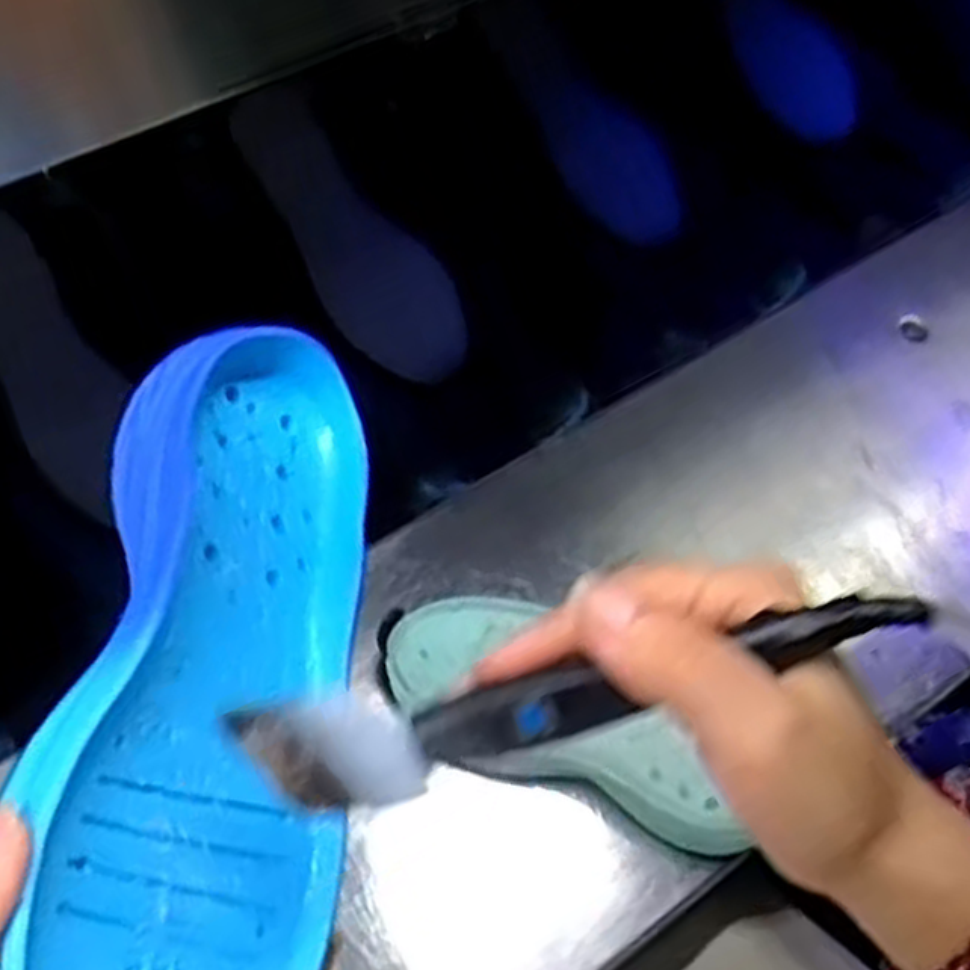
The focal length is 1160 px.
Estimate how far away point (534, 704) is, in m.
0.274
